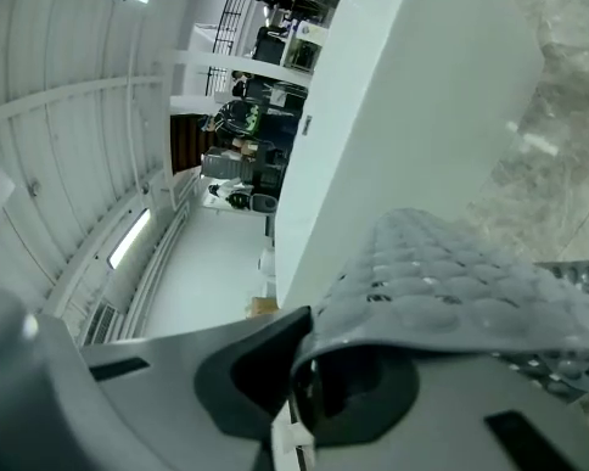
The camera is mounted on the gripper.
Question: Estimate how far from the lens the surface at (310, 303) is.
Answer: Somewhere near 82.2 cm.

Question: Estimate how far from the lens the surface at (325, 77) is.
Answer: Somewhere near 54.2 cm.

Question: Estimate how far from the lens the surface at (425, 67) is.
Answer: Somewhere near 21.6 cm.

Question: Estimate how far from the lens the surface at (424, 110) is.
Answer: Somewhere near 27.9 cm.

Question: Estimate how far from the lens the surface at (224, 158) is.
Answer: Somewhere near 329.4 cm.

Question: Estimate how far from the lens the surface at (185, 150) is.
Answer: Somewhere near 350.4 cm.

